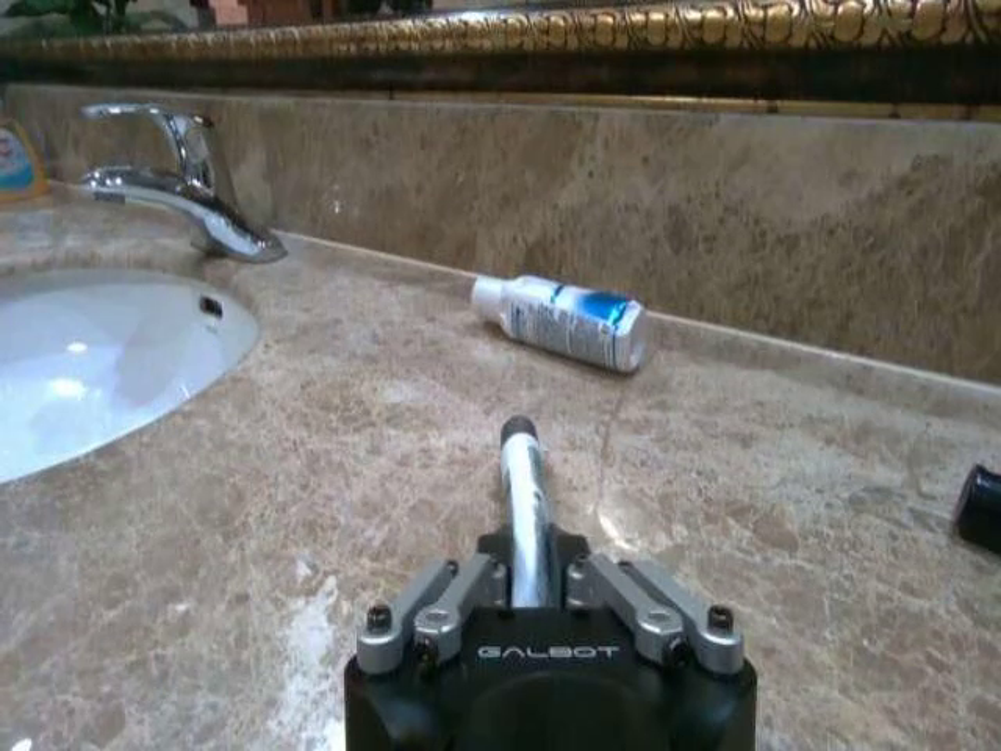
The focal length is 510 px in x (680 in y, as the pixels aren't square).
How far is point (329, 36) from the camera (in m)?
0.514
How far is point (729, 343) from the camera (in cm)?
39.2
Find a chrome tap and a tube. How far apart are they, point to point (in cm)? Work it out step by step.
Chrome tap: at (175, 188), depth ~ 53.2 cm
Tube: at (560, 318), depth ~ 36.5 cm
Difference in the image plane ~ 40.6 cm
Depth difference = 53.2 - 36.5 = 16.7 cm
Straight-line distance = sqrt(difference in the image plane**2 + depth difference**2) = sqrt(40.6**2 + 16.7**2) = 43.9 cm
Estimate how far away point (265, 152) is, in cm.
62.7
